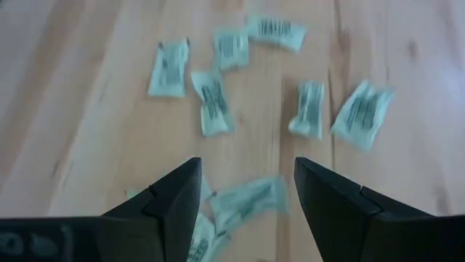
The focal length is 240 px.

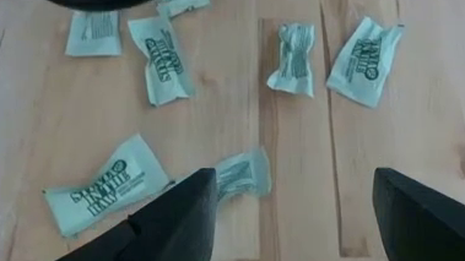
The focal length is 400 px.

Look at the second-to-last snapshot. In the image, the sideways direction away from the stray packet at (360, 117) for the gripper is left.
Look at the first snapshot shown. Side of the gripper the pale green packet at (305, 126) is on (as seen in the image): right
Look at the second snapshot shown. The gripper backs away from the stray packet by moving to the right.
